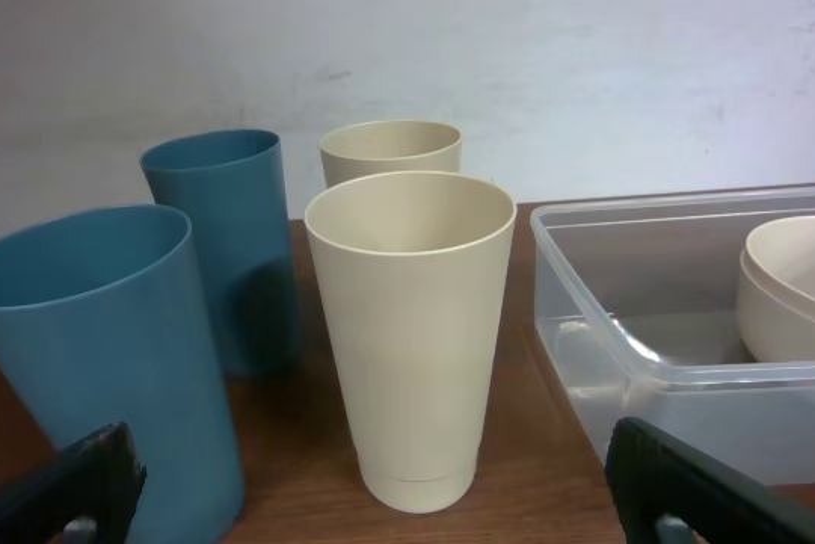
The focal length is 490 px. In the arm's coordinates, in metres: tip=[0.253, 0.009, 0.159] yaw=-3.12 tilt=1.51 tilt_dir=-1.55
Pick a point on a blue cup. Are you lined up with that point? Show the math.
Blue cup: at (215, 173)
Where the gripper would land if it went straight down: below the picture
Offset right in the picture ≈ -0.095 m
Offset up in the picture ≈ 0.208 m
Picture right, in the arm's axes = (cos(yaw), sin(yaw)) = (cos(-3.12), sin(-3.12)) = (-1.000, -0.022)
Picture up, in the arm's axes = (-sin(yaw), cos(yaw)) = (0.022, -1.000)
Move = offset right × picture right + offset up × picture up = -0.095 × (-1.000, -0.022) + 0.208 × (0.022, -1.000) = (0.100, -0.206) m
Goal = tip + move = (0.253, 0.009) + (0.100, -0.206) = (0.353, -0.197) m
Length of the move = √(0.100² + (-0.206)²) = 0.229 m
Lined up (within 0.02 m)? 0.229 ≥ 0.02, so no
